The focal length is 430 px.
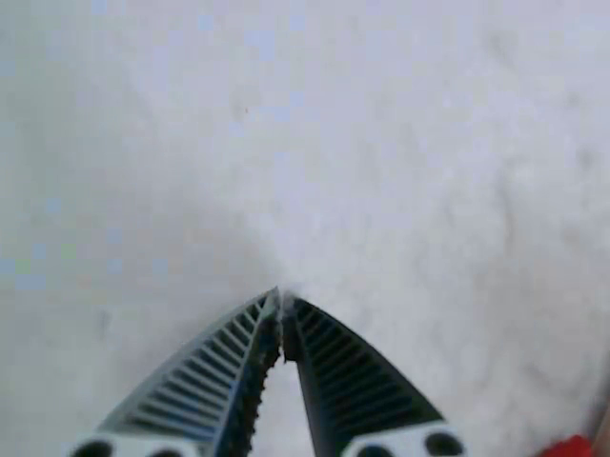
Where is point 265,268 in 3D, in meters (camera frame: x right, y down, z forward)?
(-0.012, 0.013, 0.136)

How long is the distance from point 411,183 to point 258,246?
51 mm

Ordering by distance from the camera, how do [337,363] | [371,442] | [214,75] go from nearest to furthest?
[371,442]
[337,363]
[214,75]

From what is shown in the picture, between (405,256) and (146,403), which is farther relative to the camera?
(405,256)

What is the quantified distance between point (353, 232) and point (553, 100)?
0.072 m

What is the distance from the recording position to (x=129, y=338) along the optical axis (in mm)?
138

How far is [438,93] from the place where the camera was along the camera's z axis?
130 millimetres

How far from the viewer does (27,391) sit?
140 mm

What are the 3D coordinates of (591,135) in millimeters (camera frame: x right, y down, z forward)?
(87, -28, 130)

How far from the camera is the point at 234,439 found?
3.28 inches

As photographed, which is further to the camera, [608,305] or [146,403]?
[608,305]

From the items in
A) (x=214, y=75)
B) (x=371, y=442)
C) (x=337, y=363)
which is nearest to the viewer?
(x=371, y=442)

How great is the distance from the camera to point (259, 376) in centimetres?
10.3

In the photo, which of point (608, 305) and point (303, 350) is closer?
point (303, 350)

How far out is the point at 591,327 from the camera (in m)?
0.137

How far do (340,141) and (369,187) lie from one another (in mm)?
17

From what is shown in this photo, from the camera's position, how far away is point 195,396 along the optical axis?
0.089 m

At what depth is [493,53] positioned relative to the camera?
0.421 ft

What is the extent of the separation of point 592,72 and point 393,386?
0.111m

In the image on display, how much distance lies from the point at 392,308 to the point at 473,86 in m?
0.072

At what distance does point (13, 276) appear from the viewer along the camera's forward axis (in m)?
0.137

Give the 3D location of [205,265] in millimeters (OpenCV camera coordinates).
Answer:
(-31, 11, 136)

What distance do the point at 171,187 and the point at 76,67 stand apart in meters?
0.045
